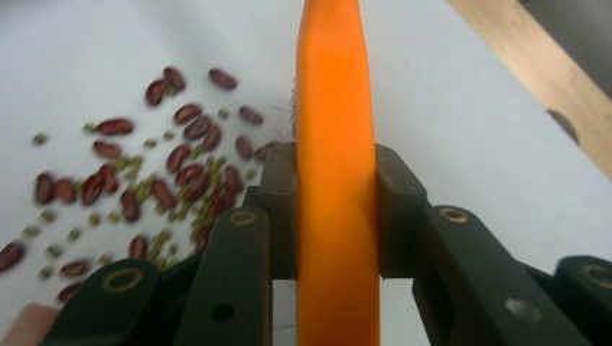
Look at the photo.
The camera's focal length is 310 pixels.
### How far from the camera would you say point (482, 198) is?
Roughly 205 mm from the viewpoint.

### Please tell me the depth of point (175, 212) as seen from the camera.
Maybe 156 mm.

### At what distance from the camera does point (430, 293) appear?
Approximately 70 mm.

